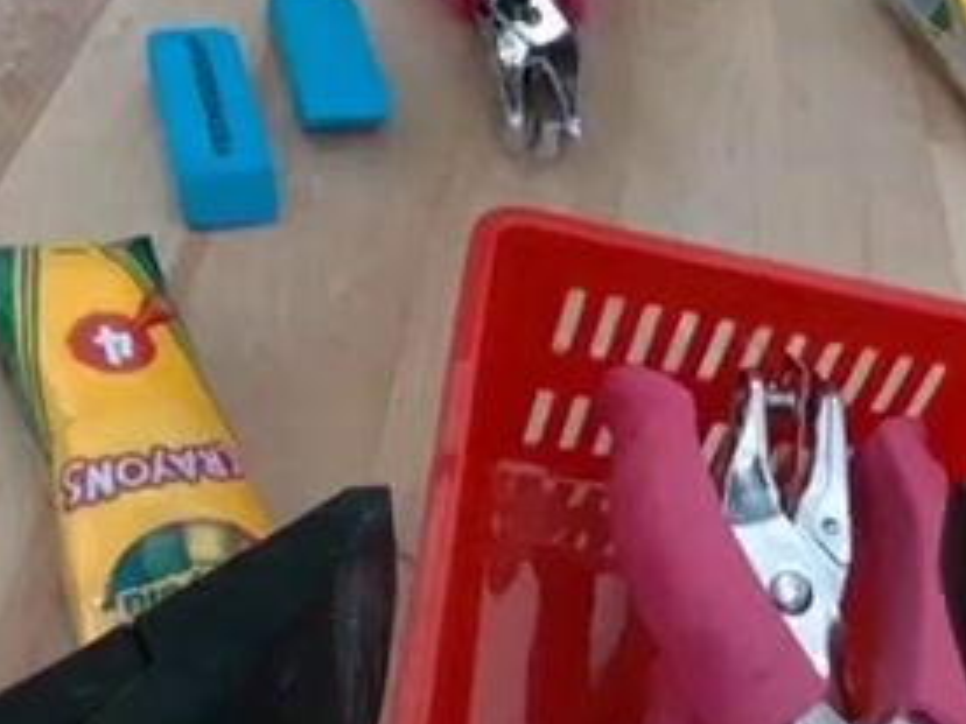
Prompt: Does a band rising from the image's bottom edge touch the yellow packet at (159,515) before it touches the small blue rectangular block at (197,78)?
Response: Yes.

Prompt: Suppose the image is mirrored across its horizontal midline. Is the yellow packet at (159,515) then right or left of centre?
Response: Left.

